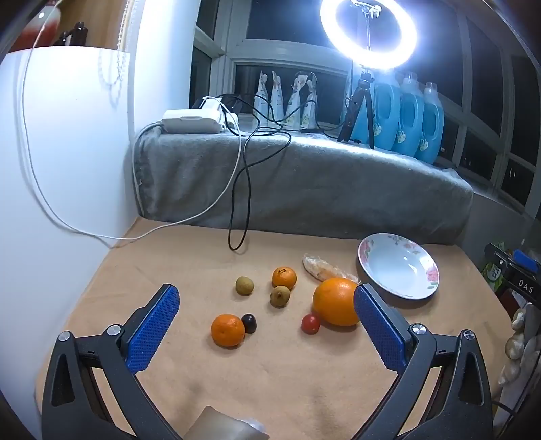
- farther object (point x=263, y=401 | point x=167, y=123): point x=167, y=123
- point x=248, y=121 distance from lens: 798 millimetres
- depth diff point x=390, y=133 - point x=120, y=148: 211 millimetres
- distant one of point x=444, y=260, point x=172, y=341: point x=444, y=260
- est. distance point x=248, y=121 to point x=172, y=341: 828 millimetres
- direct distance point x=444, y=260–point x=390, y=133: 407 millimetres
